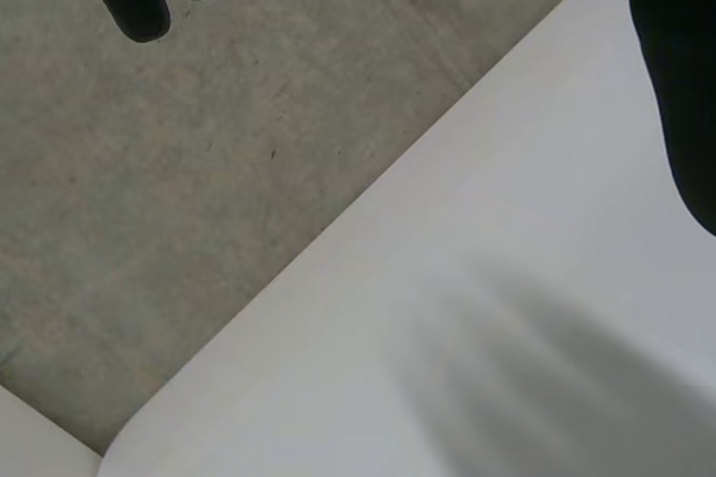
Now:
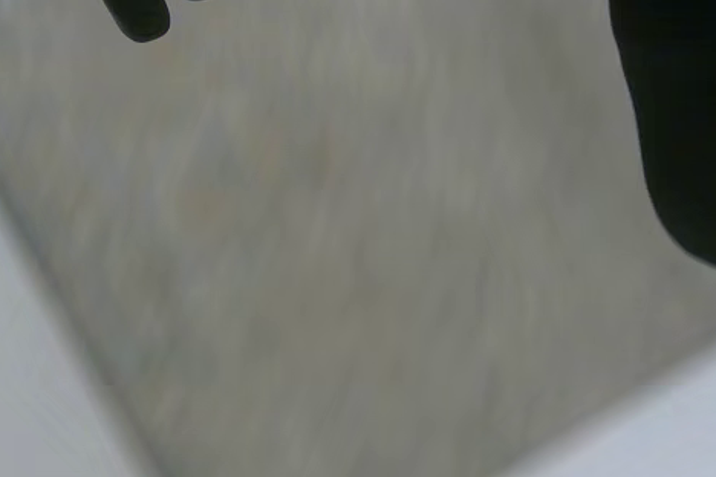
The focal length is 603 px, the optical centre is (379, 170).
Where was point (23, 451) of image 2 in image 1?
out of view
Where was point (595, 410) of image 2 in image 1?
[381, 171]
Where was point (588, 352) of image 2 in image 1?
[361, 116]
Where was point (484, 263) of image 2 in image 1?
[229, 49]
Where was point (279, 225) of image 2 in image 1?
out of view
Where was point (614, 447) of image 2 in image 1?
[391, 194]
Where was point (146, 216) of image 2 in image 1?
out of view
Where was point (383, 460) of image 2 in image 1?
[181, 271]
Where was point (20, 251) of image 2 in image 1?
out of view
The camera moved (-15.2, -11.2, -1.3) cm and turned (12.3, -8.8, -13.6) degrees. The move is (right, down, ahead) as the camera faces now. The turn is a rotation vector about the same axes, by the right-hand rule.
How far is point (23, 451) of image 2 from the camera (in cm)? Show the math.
In image 1: out of view, so can't triangulate
Depth by eye ≈ 48.4 cm
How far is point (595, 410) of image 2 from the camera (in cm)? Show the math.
In image 1: (381, 171)
Lens distortion: small
With the camera's turn undone = (381, 171) rotated by (-12.3, 8.8, 13.6) degrees = (459, 314)
Parallax in x = 459 - 595 = -136 px
Pixels from centre = 459 - 379 = 80 px
Depth = (focal length * move right - pixels from centre * move ahead) / parallax = (603 * (-15.2) - 80 * (-1.3)) / (-136) = (-9165.6 - (-104)) / (-136) = -9061.6 / (-136) = 66.6 cm
